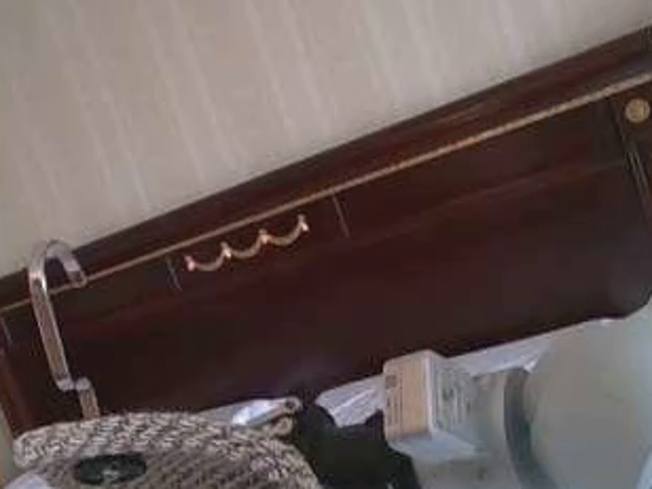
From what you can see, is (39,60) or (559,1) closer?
(559,1)

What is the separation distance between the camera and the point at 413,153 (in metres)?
1.863

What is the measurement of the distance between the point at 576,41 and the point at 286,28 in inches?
25.18

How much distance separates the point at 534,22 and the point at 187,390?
122.4 centimetres

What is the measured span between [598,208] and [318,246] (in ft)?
2.024

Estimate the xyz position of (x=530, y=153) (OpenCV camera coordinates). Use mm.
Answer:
(418, -184, 1786)

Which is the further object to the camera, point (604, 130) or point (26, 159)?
point (26, 159)

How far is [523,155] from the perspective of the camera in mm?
1792

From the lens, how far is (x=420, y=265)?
1.912 metres

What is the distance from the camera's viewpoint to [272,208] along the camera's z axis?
6.580 feet

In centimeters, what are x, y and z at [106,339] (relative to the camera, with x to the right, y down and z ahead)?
(-60.4, 26.3, 224.2)

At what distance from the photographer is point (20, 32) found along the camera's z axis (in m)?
2.234

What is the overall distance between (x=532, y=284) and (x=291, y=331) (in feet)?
1.914

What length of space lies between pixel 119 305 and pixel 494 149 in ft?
3.459

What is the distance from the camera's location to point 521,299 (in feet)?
6.068

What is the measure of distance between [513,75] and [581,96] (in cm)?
16.4

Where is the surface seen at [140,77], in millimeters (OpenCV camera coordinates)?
(-475, -424, 2135)

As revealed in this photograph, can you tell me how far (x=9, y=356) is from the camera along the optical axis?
2362 mm

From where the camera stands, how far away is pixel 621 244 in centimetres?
176.2

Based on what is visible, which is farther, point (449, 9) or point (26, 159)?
point (26, 159)

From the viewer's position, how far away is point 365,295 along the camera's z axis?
6.455 ft
